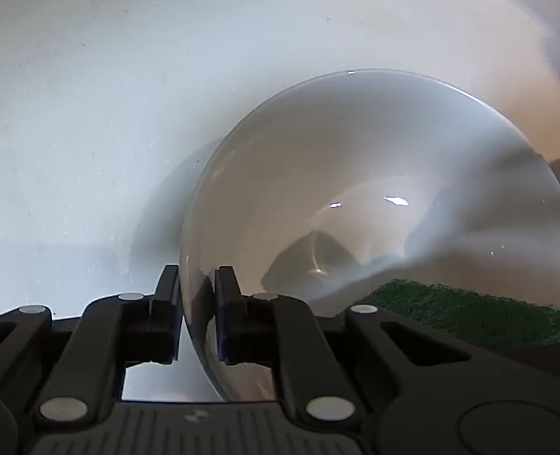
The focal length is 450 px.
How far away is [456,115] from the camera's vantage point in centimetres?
18.0

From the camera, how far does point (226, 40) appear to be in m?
0.263

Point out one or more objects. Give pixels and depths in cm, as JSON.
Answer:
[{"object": "white speckled countertop", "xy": [48, 109], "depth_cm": 23.2}]

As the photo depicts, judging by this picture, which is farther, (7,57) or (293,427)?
(7,57)

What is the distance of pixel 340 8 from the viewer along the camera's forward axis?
28.5cm

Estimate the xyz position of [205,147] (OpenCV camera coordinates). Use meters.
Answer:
(-0.038, -0.041, 0.231)

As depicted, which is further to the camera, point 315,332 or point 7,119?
point 7,119

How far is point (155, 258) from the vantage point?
0.205 meters

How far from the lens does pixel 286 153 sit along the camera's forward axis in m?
0.185

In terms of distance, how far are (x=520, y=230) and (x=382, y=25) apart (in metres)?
0.173

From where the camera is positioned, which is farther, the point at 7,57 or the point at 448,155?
the point at 7,57

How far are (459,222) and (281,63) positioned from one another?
13.9 cm

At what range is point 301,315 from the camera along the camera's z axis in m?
0.098

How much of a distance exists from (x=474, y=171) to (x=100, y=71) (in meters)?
0.211

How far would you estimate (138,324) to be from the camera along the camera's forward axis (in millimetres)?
100

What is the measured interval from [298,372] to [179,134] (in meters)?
0.182

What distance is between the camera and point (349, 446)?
57 mm

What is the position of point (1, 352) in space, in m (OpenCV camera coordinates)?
(-0.048, 0.024, 0.069)
